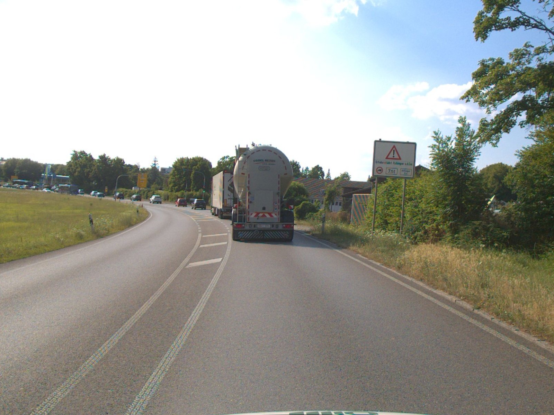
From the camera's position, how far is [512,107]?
23.9 metres

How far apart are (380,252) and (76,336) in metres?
11.8

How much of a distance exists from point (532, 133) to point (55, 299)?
1418 centimetres

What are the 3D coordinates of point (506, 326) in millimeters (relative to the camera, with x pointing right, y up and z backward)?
(2971, -1478, -7121)

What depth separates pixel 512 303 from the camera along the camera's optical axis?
7.76 m

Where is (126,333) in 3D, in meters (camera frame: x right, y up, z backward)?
(-1.76, -1.41, -6.64)

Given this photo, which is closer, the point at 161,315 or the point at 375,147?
the point at 161,315

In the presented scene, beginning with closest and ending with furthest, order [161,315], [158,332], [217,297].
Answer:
[158,332] < [161,315] < [217,297]

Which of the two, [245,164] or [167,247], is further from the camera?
[245,164]

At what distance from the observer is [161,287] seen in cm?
1033

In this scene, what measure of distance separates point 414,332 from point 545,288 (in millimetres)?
3458

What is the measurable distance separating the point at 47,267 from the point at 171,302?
618cm

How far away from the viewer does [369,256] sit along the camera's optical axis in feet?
54.3

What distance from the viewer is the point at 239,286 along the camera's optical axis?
34.2 ft

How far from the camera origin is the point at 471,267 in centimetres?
1040

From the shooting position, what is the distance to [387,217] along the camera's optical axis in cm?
2633

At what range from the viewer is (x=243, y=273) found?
40.9 ft

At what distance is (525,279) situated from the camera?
9.38 meters

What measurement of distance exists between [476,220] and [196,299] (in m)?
12.4

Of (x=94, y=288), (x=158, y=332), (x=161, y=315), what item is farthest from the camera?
(x=94, y=288)

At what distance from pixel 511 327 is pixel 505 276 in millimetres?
2509

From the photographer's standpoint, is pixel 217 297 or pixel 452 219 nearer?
pixel 217 297

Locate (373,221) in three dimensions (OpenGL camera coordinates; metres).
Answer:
(5.00, -0.72, -28.92)
